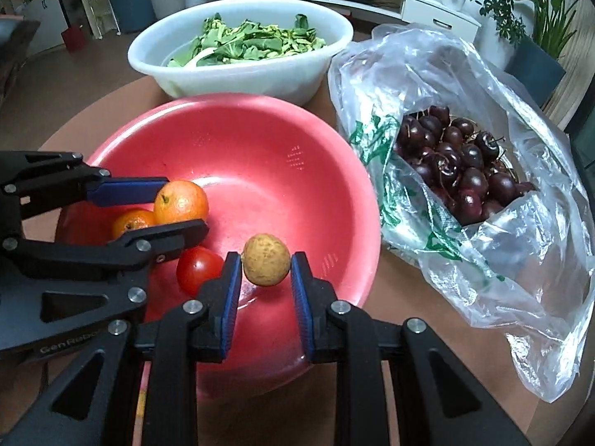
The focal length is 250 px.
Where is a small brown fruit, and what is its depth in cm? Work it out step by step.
Position in the image: (266, 259)
Opposite edges: (263, 233), (269, 286)
Size in pixels = √((269 − 263)² + (286 − 233)²) = 53 px
Physical size ≈ 2.6 cm
Distance from the camera = focal length × physical size / size in pixels = 250 × 2.6 / 53 = 12.3 cm
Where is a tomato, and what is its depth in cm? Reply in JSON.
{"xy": [198, 268], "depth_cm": 14.0}
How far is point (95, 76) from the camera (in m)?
1.376
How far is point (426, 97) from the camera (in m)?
0.163
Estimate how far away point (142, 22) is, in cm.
167.9
